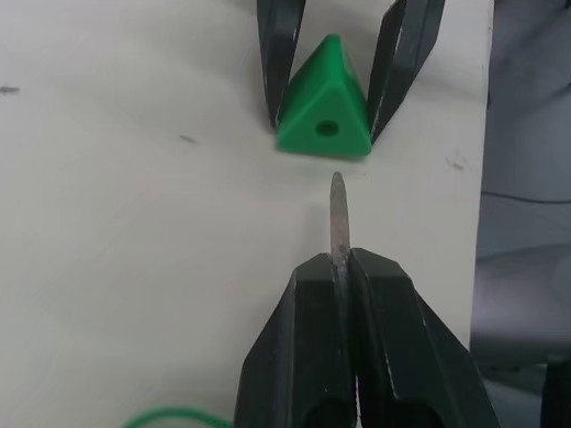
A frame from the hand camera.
the surface at (268, 37)–the green triangular block at (325, 111) distance:
29 mm
the surface at (418, 119)–the surface at (518, 267) distance:
212 mm
the surface at (169, 40)–the surface at (474, 19) distance:
147 mm
the surface at (94, 305)–the surface at (188, 127) distance:
66 mm
depth at the green triangular block at (325, 111):
139 mm
the surface at (474, 19) rearward offset from the surface at (188, 127):
62 mm
depth at the surface at (268, 37):
137 mm
the surface at (518, 267) z distance from camera:
320 mm
